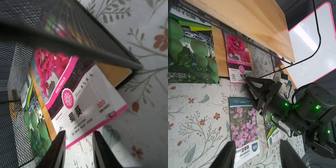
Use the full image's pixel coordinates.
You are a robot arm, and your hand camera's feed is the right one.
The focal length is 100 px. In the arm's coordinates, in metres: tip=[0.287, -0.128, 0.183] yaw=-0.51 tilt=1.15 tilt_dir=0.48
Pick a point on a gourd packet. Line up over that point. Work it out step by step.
Gourd packet: at (184, 49)
Spot straight below the gripper: (187, 139)
Error right in the picture ≈ -0.052 m
Error up in the picture ≈ 0.157 m
Picture right, in the arm's axes = (cos(yaw), sin(yaw)) = (cos(-0.51), sin(-0.51)) = (0.873, -0.488)
Picture up, in the arm's axes = (-sin(yaw), cos(yaw)) = (0.488, 0.873)
Move = error right × picture right + error up × picture up = -0.052 × (0.873, -0.488) + 0.157 × (0.488, 0.873) = (0.031, 0.162) m
New position = tip + move = (0.287, -0.128) + (0.031, 0.162) = (0.318, 0.034) m
Length of the move = √(0.031² + 0.162²) = 0.165 m
Lined up to begin with (within 0.02 m)? 0.165 ≥ 0.02, so no
